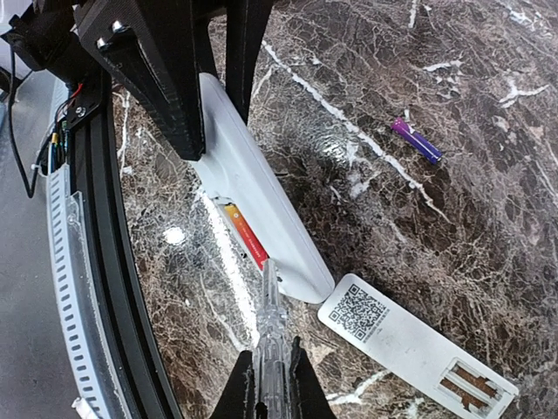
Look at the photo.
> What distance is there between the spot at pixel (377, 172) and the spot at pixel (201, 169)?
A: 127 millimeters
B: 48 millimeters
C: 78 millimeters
A
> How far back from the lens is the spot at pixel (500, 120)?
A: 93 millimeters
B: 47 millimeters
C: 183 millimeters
C
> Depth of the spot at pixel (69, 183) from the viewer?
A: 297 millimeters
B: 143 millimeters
A
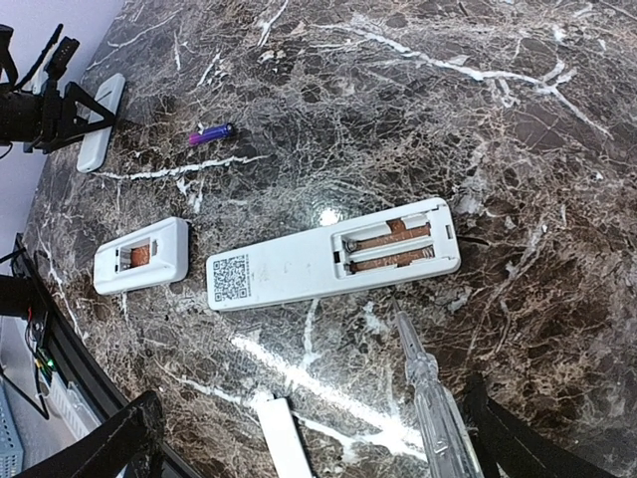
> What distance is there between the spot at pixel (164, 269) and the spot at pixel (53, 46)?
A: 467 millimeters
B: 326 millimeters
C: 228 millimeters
B
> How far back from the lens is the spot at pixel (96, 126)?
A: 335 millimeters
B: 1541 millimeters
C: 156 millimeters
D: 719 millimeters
A
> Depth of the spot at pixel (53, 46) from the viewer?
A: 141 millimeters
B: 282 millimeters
B
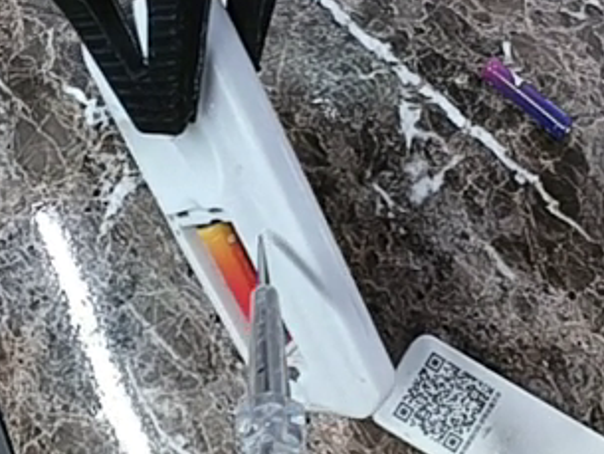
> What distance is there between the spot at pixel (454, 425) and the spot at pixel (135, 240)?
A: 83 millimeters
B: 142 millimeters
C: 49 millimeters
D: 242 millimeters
B
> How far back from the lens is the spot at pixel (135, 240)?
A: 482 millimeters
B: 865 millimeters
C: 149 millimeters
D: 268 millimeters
D
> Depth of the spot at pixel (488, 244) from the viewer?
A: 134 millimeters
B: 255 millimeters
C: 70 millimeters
B
